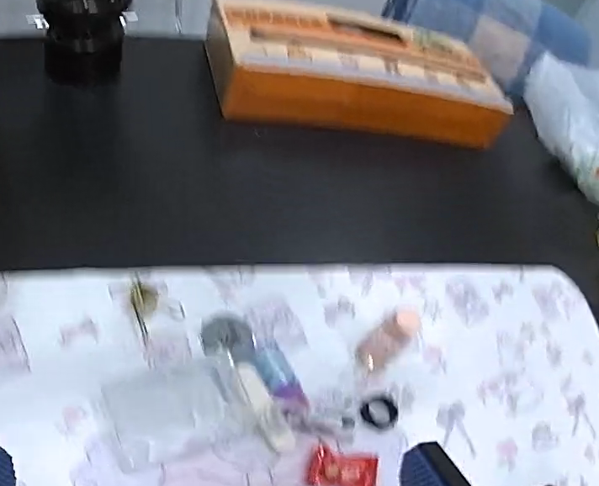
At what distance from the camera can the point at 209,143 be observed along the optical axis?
461 millimetres

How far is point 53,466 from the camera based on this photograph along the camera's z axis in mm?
258

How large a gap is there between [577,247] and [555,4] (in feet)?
8.52

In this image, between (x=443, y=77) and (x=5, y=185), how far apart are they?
1.496ft

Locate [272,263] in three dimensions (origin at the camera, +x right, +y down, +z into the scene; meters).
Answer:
(-0.020, 0.016, 0.401)

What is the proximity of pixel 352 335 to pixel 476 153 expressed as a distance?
335 mm

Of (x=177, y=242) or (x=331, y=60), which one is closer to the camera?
(x=177, y=242)

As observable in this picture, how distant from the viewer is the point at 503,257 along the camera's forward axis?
1.647 feet

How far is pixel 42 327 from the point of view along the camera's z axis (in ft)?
1.01

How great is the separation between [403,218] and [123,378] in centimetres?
29.6

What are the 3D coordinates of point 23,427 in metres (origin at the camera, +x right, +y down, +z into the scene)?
(-0.164, 0.110, 0.265)

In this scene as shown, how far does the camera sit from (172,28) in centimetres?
107.6

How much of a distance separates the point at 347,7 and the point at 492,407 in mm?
1302

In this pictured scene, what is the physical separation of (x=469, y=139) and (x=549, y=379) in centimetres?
29.7

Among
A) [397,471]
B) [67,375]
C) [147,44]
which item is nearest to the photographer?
[67,375]

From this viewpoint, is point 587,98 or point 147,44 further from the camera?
point 587,98

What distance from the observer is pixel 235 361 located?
339 mm

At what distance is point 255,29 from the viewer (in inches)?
19.03

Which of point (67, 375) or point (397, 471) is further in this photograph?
point (397, 471)

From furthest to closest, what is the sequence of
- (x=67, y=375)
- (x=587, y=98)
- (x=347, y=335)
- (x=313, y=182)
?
(x=587, y=98), (x=313, y=182), (x=347, y=335), (x=67, y=375)

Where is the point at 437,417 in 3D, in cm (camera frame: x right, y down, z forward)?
(10.8, 12.8, 36.6)

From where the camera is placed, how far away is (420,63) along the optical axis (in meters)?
0.55

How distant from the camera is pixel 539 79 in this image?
698mm
